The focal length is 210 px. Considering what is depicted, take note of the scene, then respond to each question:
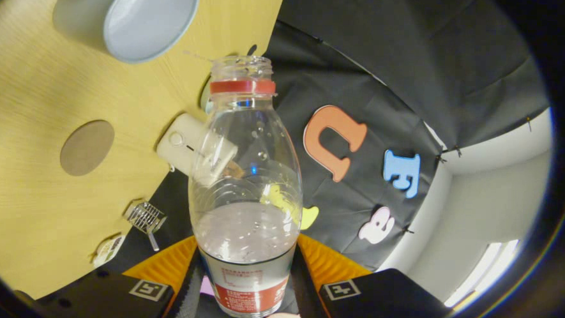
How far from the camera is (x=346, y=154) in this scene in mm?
982

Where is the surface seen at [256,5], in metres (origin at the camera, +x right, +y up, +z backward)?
(-0.043, 0.455, -0.398)

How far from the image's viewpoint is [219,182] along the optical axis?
9.1 centimetres

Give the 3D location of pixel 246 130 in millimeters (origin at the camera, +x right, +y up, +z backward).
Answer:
(-16, 15, -92)

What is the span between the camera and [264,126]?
95 millimetres

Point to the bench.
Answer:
(16,103)

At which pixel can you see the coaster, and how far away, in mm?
[87, 147], 223 mm

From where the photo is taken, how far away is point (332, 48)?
3.105 ft

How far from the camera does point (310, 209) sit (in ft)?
2.988

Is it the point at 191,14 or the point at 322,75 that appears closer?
the point at 191,14

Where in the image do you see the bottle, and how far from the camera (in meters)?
(245, 193), 0.093 meters

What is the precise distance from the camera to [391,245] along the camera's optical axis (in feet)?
3.789

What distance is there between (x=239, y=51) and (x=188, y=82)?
9.09 inches

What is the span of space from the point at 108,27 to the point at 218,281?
6.59 inches

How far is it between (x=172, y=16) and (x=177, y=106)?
0.426 metres

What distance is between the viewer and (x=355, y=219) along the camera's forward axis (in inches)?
39.86

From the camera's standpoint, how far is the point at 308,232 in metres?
0.912

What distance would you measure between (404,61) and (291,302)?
1.613 m

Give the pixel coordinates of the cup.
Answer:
(133, 12)

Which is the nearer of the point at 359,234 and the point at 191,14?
the point at 191,14

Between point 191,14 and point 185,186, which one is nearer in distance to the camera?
point 191,14
